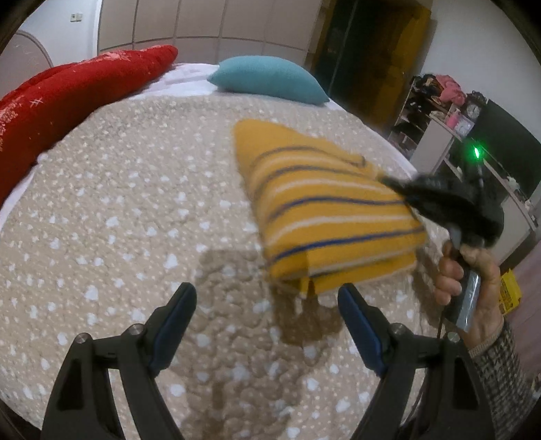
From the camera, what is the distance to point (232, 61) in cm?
60.7

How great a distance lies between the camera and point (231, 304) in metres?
0.17

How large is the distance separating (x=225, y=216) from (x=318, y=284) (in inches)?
5.10

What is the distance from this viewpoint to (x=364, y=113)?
240.2 centimetres

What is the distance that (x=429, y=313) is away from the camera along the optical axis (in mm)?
199

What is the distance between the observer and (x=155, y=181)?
0.26 metres

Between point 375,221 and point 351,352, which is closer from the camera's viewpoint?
point 351,352

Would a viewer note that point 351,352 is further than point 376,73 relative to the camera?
No

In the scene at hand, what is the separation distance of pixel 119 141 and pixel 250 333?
1.322 ft

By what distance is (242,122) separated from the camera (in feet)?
1.14

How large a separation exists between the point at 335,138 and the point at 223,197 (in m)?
0.35

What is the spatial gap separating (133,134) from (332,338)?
47.2 cm

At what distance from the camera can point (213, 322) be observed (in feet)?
0.53

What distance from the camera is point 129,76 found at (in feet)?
1.57

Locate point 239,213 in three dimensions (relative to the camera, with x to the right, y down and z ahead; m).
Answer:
(-0.037, -0.008, 0.252)

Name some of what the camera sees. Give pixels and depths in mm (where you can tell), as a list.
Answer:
- dark screen (504, 147)
- red cushion (63, 98)
- teal pillow (270, 80): 610 mm
- beige dotted bedspread (131, 210): 222 mm

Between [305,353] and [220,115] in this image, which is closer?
[305,353]

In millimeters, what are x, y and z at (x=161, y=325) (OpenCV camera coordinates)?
(-43, 41, 69)
